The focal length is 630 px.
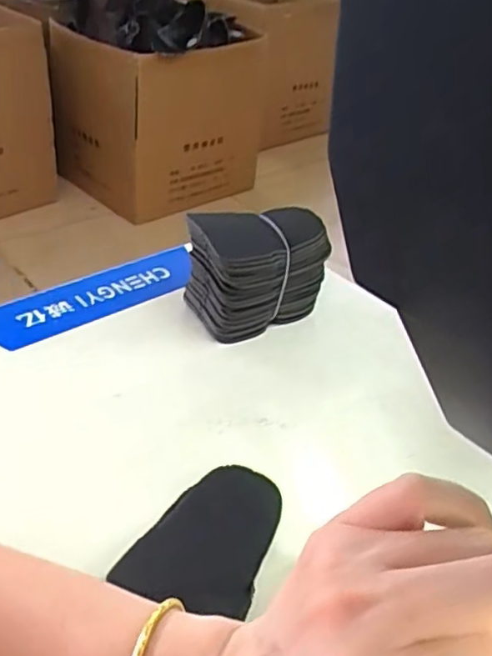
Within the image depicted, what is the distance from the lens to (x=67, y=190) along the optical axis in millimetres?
2415

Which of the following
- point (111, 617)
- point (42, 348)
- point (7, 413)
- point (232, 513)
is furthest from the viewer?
point (42, 348)

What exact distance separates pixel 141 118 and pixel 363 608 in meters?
2.073

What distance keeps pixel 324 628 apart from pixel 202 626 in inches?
2.93

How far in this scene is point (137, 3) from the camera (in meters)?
2.123

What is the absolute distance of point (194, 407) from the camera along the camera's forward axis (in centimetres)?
53.4

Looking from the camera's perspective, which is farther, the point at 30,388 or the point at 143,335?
the point at 143,335

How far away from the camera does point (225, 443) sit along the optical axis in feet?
1.669

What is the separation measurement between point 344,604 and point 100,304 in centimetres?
51.7

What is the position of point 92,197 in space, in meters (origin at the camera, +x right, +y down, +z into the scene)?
(-0.598, -0.508, 2.424)

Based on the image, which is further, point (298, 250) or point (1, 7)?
point (1, 7)

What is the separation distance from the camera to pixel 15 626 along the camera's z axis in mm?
239

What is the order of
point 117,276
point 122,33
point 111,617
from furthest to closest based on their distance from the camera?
point 122,33 > point 117,276 > point 111,617

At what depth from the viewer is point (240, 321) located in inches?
23.69

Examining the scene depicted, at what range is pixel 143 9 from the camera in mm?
2145

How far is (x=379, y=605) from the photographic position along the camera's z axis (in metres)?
0.167

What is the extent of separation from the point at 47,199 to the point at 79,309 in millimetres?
1791

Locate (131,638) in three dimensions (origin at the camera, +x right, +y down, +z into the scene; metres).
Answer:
(-0.041, 0.112, 0.223)

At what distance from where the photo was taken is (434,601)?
167 mm

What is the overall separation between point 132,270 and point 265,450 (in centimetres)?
28.8

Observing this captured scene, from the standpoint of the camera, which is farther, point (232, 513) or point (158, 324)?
point (158, 324)

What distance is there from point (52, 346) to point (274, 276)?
8.66 inches

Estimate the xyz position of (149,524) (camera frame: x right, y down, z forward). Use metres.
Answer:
(-0.068, 0.138, 0.435)
